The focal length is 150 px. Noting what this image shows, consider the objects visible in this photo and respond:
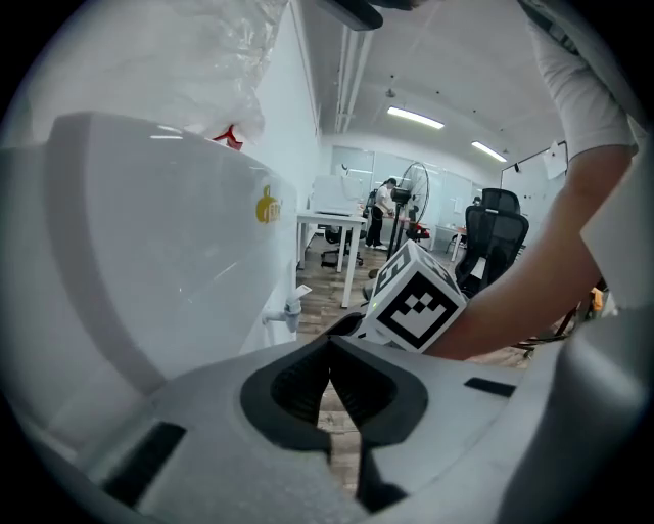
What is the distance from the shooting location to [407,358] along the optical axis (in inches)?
2.56

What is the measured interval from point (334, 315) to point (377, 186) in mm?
3113

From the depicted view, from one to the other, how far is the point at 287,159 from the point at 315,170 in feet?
5.76

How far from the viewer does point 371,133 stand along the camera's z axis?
2.83 m

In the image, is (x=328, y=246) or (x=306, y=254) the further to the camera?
(x=328, y=246)

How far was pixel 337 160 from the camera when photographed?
3.07 m

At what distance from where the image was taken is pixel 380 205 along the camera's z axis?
271.5 centimetres

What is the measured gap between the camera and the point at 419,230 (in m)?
3.21

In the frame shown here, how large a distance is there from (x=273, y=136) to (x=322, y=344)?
3.315ft

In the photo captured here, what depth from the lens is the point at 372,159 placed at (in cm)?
302.9

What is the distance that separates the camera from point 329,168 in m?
3.12

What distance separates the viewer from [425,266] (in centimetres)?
10.7

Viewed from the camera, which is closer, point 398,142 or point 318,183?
point 318,183

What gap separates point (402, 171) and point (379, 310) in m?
4.03

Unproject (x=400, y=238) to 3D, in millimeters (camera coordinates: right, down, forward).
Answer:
(1463, -462, 2933)

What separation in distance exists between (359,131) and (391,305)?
4.08m

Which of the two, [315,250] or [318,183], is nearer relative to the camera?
[318,183]

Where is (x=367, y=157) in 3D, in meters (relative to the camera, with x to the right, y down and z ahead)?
(0.893, -2.358, 3.029)

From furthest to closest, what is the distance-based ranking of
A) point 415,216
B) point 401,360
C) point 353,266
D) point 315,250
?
point 415,216 > point 315,250 > point 353,266 > point 401,360

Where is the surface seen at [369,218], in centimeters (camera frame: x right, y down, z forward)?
(84.3, -87.6, 299.7)

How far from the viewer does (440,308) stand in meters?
0.11

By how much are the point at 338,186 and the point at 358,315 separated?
94.7 centimetres

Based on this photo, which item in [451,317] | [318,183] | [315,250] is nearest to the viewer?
[451,317]
